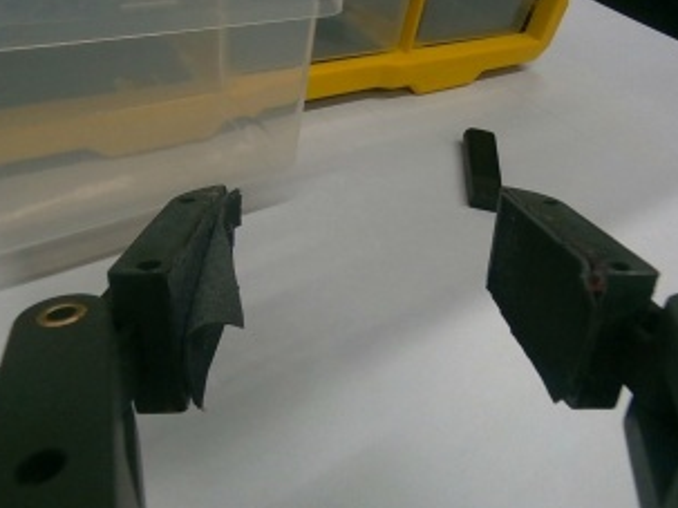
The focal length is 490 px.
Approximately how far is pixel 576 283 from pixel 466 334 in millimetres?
106

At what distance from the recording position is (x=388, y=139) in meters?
0.272

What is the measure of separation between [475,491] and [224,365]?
0.086m

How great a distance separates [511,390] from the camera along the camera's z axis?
170 mm

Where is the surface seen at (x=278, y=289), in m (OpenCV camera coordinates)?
(-0.023, 0.014, 0.185)

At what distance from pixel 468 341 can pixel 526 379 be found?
2.4 centimetres

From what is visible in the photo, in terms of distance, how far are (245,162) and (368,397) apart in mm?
95

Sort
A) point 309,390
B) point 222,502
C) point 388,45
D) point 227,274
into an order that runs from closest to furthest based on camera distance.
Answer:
point 227,274
point 222,502
point 309,390
point 388,45

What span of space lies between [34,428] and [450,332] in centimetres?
15.1

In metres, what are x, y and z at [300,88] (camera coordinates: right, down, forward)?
(-0.013, -0.058, 0.171)

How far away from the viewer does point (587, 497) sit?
0.148 meters

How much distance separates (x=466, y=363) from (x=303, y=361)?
59 millimetres

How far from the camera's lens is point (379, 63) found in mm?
282

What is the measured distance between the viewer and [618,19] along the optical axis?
50.3 centimetres

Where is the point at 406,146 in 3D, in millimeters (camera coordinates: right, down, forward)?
(37, -60, 270)

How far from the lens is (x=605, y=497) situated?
0.489 feet

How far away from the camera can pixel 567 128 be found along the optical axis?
0.316 meters

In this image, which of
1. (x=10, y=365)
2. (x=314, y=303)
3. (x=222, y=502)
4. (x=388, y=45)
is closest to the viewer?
(x=10, y=365)

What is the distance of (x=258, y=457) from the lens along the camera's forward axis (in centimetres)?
14.0

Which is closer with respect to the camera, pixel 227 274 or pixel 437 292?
pixel 227 274

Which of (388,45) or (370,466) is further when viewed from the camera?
(388,45)

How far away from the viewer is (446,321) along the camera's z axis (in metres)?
0.187

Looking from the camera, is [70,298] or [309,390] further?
[309,390]
